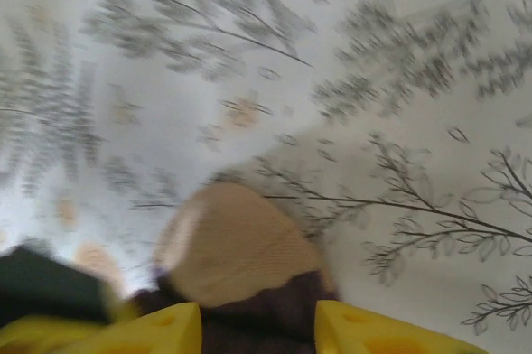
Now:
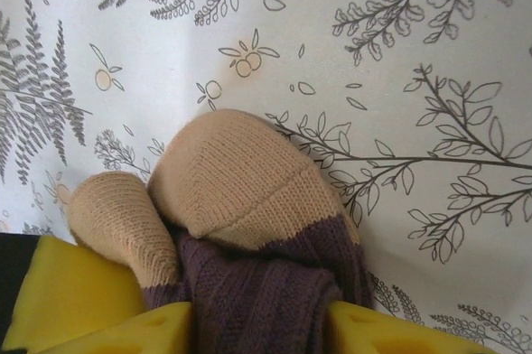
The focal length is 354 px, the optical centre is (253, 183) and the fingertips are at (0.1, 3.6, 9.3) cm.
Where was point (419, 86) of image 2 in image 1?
[374, 147]
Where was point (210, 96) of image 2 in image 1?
[212, 137]
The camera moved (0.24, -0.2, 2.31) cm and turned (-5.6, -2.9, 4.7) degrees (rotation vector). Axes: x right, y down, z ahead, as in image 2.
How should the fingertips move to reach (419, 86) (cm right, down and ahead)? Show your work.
Match in image 1: (374, 147)
Lens distortion: small
Without the rotation = (374, 147) rotated by (5.6, 2.9, -4.7) degrees = (392, 100)
Parallax in x = 392 - 419 = -27 px
Pixels from centre = 392 - 253 = 139 px
Depth = (focal length * move right - pixels from centre * move ahead) / parallax = (354 * 0.24 - 139 * 2.31) / (-27) = (84.96 - 321.09) / (-27) = -236.13 / (-27) = 8.7 cm
Right of the camera = (x - centre x) * depth / focal length = (419 - 253) * 8.7 / 354 = 4.1 cm
Down from the camera = (y - centre y) * depth / focal length = (86 - 183) * 8.7 / 354 = -2.4 cm
From the fingertips = (right, down, depth) - fingertips = (4.1, -2.4, 8.7) - (0.1, 3.6, 9.3) = (4.0, -6.0, -0.6) cm
Between the fingers? no
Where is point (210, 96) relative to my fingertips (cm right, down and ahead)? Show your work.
Match in image 1: (212, 137)
Lens distortion: small
Without the rotation = (212, 137) rotated by (5.6, 2.9, -4.7) degrees = (224, 104)
Parallax in x = 224 - 210 = 14 px
Pixels from centre = 224 - 253 = -29 px
Depth = (focal length * move right - pixels from centre * move ahead) / parallax = (354 * 0.24 - (-29) * 2.31) / 14 = (84.96 - (-66.99)) / 14 = 151.95 / 14 = 10.9 cm
Right of the camera = (x - centre x) * depth / focal length = (210 - 253) * 10.9 / 354 = -1.3 cm
Down from the camera = (y - centre y) * depth / focal length = (96 - 183) * 10.9 / 354 = -2.7 cm
From the fingertips = (right, down, depth) - fingertips = (-1.3, -2.7, 10.9) - (0.1, 3.6, 9.3) = (-1.4, -6.3, 1.6) cm
Between the fingers? no
